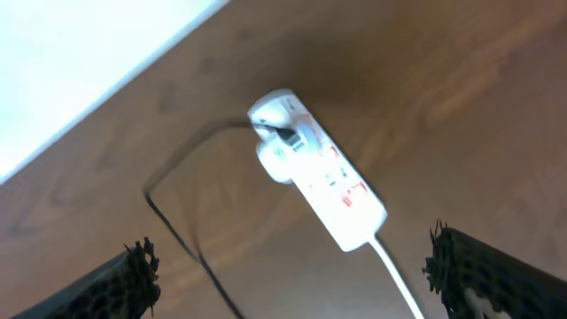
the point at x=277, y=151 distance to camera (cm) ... 32.3
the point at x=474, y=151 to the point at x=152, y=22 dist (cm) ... 47.3
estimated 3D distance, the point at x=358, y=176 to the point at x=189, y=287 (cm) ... 26.2
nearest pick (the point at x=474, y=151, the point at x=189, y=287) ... point at x=474, y=151
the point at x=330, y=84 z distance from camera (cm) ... 39.2
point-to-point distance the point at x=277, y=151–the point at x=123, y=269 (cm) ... 24.7
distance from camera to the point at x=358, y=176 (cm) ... 33.6
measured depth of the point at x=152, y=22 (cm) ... 43.3
